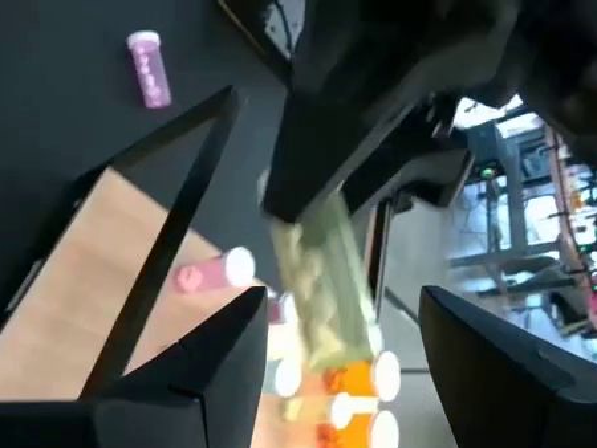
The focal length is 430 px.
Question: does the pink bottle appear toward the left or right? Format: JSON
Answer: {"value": "left"}

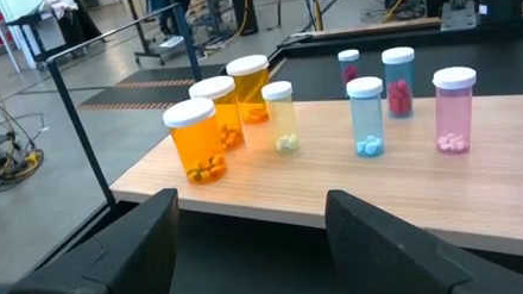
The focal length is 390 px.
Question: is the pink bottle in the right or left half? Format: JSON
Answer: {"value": "right"}

